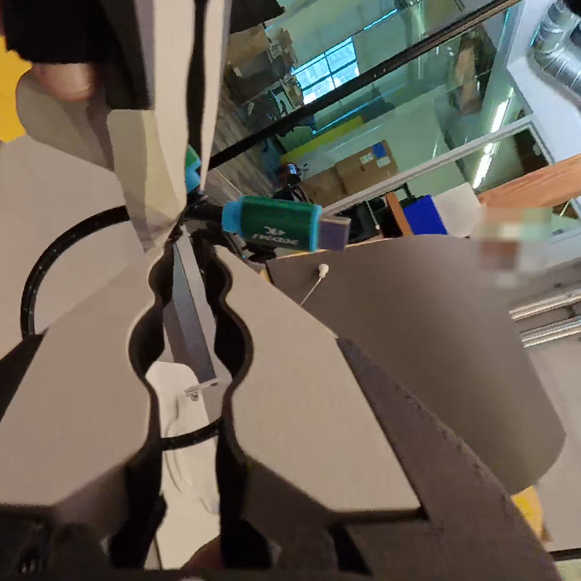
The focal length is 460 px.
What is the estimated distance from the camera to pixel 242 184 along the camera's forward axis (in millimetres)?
4810

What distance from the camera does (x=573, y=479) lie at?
167.58 inches

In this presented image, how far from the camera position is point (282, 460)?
0.234 ft

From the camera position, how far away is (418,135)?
17.877 feet

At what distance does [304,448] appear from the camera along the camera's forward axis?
0.074m

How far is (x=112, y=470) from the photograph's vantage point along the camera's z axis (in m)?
0.063

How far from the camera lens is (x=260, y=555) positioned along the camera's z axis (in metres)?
0.283

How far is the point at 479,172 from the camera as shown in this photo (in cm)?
460.1

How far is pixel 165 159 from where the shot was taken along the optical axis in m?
0.138

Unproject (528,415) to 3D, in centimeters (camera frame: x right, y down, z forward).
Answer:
(26.4, 14.7, 61.3)
